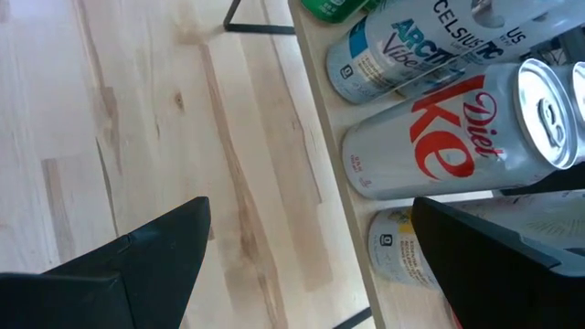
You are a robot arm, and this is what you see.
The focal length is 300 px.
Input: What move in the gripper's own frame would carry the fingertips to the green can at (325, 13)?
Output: Right: 17 mm, then up: 83 mm, then forward: 165 mm
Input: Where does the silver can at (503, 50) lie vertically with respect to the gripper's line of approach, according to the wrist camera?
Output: Up: 56 mm
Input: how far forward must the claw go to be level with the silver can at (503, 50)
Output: About 128 mm
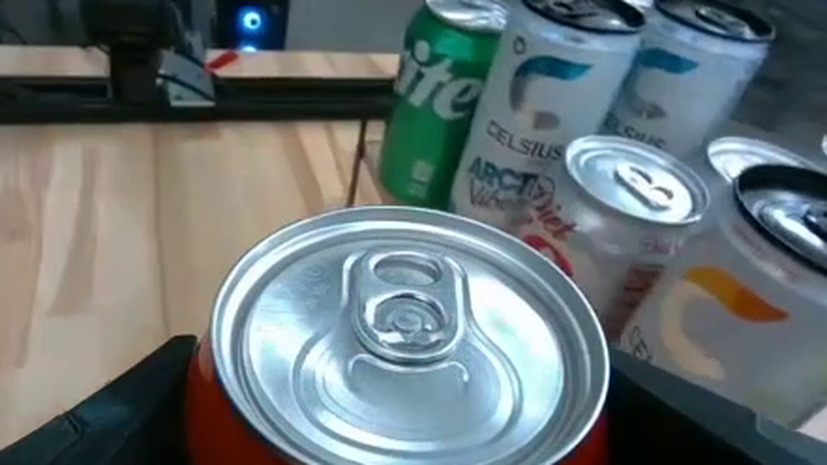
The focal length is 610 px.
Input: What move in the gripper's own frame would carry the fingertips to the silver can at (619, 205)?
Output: Right: 84 mm, then up: 1 mm, then forward: 111 mm
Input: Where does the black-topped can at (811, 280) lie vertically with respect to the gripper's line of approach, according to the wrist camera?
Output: Up: 1 mm
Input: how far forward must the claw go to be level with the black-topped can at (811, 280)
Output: About 40 mm
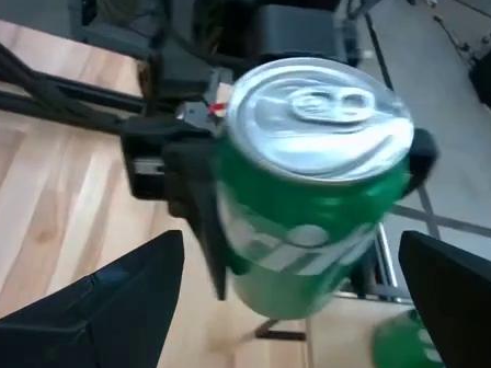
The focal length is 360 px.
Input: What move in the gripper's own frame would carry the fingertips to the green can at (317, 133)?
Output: Right: 4 mm, then up: 35 mm, then forward: 5 mm
